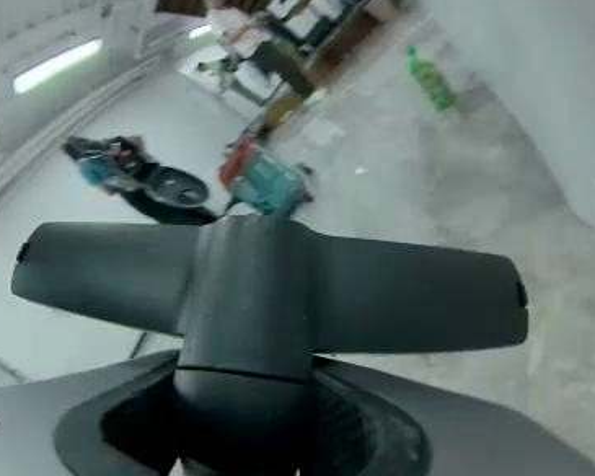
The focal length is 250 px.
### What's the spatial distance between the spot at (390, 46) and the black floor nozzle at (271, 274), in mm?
approx. 2229 mm

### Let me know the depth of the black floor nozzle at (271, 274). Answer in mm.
approx. 93 mm

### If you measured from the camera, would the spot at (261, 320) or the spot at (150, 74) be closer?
the spot at (261, 320)

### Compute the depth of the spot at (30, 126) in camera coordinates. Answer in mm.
approx. 1841 mm

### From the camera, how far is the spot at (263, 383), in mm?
approx. 79 mm

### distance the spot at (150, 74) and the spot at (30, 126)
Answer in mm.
approx. 2502 mm

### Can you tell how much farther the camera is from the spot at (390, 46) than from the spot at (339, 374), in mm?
approx. 1515 mm

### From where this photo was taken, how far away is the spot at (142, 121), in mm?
approx. 3336 mm

